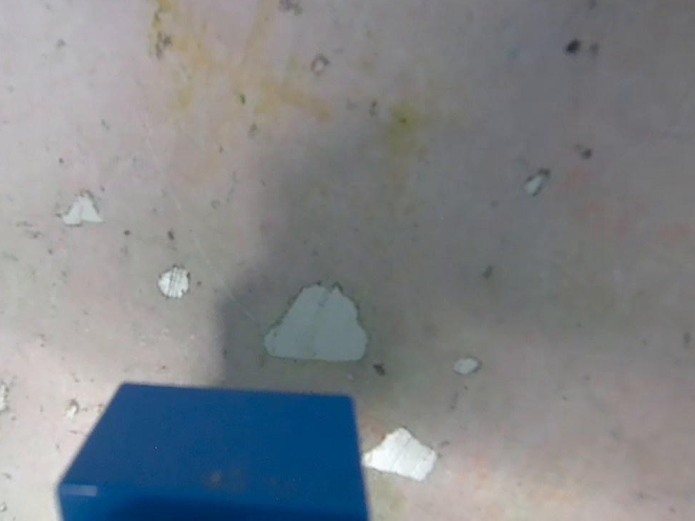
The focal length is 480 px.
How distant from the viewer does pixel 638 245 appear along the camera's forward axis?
0.316 ft

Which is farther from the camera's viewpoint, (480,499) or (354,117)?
(480,499)

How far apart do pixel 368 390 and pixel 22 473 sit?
0.084 meters

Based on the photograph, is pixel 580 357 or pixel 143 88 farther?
pixel 580 357

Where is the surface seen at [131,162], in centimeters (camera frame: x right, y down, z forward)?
(-3.8, -1.7, 8.2)

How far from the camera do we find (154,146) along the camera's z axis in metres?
0.081

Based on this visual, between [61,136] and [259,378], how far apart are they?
5.8cm

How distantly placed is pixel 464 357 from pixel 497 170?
0.033 m

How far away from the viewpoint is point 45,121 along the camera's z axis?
0.254 feet

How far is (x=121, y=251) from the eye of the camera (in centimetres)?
8.6

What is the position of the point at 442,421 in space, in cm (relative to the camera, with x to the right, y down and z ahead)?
(1.8, 3.1, 10.5)

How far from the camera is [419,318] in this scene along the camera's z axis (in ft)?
0.318

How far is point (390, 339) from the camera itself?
9.8 cm

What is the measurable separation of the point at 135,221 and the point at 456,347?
65mm

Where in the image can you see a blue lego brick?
(216, 504)

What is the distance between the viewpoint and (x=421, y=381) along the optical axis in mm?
101

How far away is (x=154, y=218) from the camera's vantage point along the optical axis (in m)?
0.085
